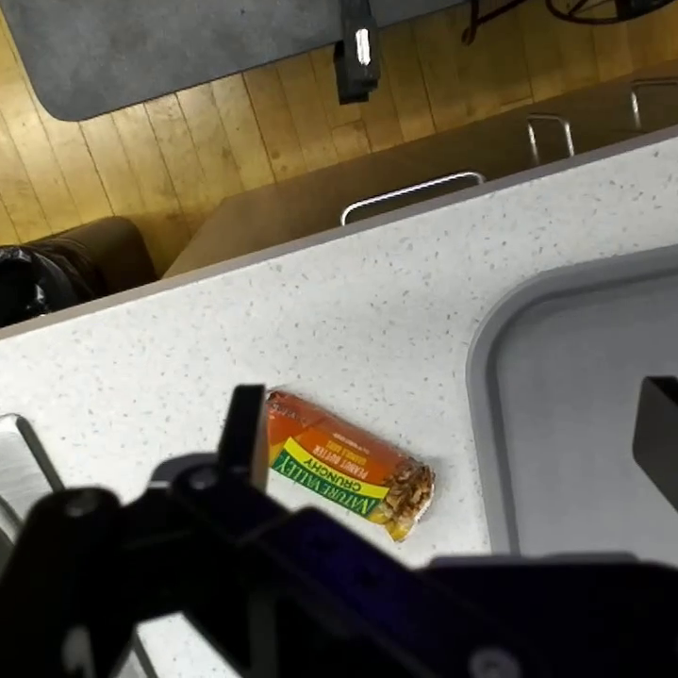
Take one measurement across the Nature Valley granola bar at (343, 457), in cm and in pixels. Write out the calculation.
Actual span ≈ 4.4 cm
Opposite edges: (322, 495), (360, 429)
Span in the image = √((360 - 322)² + (495 - 429)²) = 76 px
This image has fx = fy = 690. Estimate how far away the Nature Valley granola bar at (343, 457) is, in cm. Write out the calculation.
Distance = focal length · actual span / span in the image = 690 · 4.4 / 76 = 39.9 cm
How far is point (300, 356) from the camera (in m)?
0.395
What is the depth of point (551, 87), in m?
1.171
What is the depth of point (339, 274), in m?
0.381
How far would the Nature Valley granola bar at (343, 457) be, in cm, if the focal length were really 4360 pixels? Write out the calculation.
Distance = focal length · actual span / span in the image = 4360 · 4.4 / 76 = 252.4 cm
